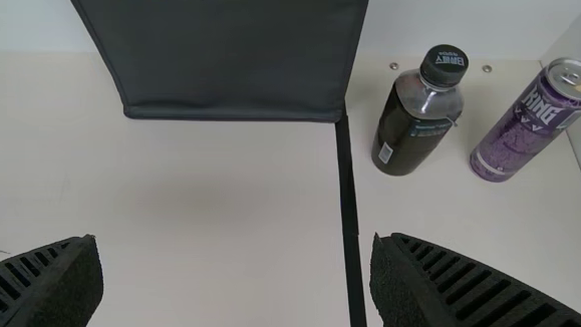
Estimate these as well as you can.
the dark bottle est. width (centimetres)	7
